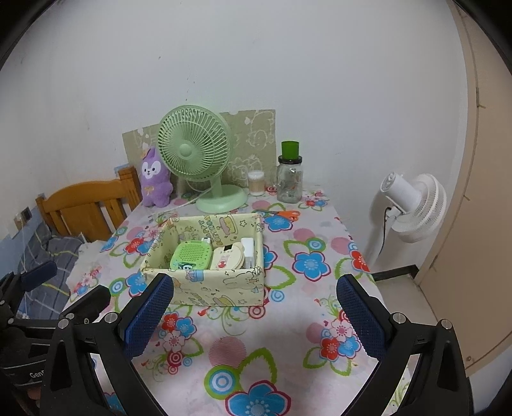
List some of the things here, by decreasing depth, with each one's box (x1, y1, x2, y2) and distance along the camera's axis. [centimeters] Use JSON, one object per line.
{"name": "purple plush toy", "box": [140, 147, 173, 207], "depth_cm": 61.8}
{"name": "clear glass jar", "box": [276, 156, 303, 204], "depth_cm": 55.9}
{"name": "orange scissors", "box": [257, 210, 300, 222], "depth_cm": 54.4}
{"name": "green plastic cup", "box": [281, 140, 299, 160], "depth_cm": 52.4}
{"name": "green desk fan", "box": [157, 105, 247, 213], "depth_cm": 42.9}
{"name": "patterned storage box", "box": [140, 213, 264, 307], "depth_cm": 28.1}

